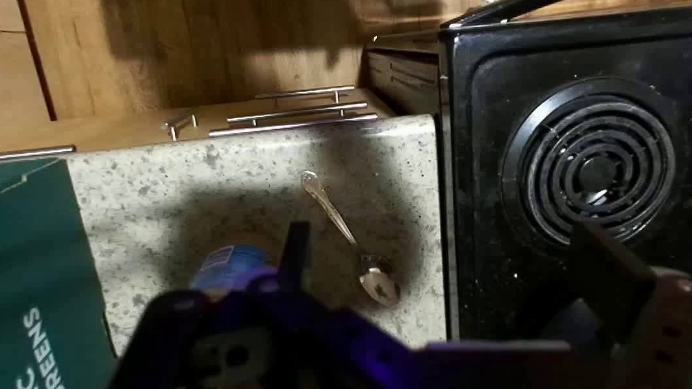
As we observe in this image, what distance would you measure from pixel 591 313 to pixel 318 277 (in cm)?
30.0

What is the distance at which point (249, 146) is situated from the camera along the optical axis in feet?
1.609

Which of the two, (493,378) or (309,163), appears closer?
(493,378)

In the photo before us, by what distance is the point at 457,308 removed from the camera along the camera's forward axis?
550mm

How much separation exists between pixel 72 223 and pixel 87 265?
0.049m

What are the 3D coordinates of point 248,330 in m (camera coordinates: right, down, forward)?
(-0.023, 0.032, 0.113)

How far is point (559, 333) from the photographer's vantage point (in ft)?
1.736

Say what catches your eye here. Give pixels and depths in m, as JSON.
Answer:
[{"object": "black stove", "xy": [474, 144], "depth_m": 0.464}]

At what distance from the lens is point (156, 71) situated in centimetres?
122.5

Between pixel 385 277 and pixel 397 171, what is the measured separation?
11.8 centimetres

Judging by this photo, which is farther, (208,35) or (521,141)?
(208,35)

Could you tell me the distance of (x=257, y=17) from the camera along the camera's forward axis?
47.23 inches

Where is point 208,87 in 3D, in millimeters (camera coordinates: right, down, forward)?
(-359, -281, 1244)

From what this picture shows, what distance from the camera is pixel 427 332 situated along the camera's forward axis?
0.578 m

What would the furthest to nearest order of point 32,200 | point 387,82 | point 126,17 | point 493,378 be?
point 126,17, point 387,82, point 32,200, point 493,378

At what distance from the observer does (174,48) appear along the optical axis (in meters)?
1.211

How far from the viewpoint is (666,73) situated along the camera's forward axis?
0.446m

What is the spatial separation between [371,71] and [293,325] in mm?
1094
